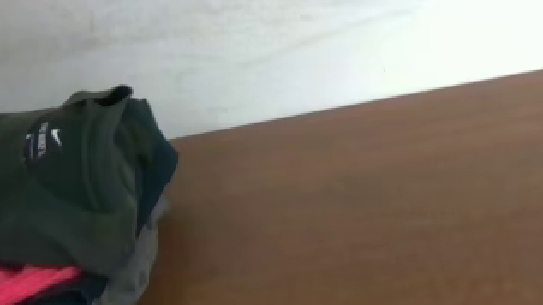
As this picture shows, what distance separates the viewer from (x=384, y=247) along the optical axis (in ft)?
1.306

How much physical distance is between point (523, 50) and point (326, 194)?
1.042 feet

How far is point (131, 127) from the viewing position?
1.438 feet

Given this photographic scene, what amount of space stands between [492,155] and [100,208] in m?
0.333

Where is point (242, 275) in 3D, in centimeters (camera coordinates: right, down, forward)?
(-2.1, 8.9, 39.9)

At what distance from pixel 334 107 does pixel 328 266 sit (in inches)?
11.15

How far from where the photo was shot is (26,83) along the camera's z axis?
604 millimetres

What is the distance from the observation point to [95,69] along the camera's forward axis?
0.603m

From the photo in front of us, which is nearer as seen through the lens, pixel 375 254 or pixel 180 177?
pixel 375 254

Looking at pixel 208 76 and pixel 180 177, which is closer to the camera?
pixel 180 177

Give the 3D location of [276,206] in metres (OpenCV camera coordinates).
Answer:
(0.005, 0.046, 0.473)

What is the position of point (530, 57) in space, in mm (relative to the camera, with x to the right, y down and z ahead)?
(295, -108, 625)

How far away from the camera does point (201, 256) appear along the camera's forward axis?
428 millimetres

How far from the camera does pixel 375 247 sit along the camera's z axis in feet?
1.313

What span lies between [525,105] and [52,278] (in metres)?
0.468

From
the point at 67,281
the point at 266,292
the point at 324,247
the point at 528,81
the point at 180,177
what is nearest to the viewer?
the point at 67,281

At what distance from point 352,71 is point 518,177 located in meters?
0.235

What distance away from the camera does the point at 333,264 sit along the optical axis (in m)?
0.391

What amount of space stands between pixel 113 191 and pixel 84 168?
0.101 feet

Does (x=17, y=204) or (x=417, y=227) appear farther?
(x=417, y=227)

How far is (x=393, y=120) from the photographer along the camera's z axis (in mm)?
580

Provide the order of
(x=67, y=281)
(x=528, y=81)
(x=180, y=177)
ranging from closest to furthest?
(x=67, y=281)
(x=180, y=177)
(x=528, y=81)

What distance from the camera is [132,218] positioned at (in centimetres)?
34.7
